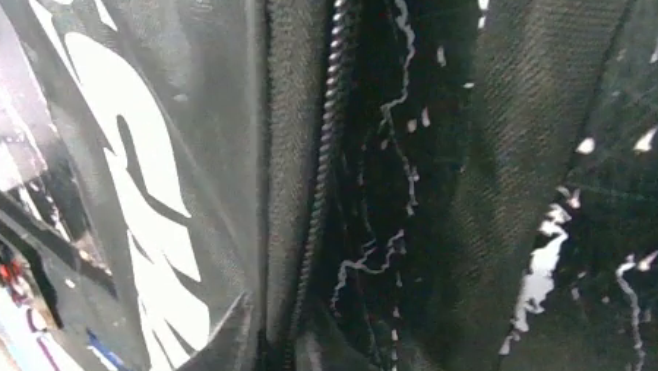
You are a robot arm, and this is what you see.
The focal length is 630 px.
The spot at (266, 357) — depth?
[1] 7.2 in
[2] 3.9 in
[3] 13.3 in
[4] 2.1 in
2
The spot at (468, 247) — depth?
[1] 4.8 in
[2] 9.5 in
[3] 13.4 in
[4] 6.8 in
1
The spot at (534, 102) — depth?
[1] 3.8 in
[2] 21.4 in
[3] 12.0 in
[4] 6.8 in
1
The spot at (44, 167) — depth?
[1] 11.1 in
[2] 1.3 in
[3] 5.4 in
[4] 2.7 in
1
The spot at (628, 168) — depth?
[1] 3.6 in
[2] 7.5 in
1
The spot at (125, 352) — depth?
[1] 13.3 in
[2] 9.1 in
1
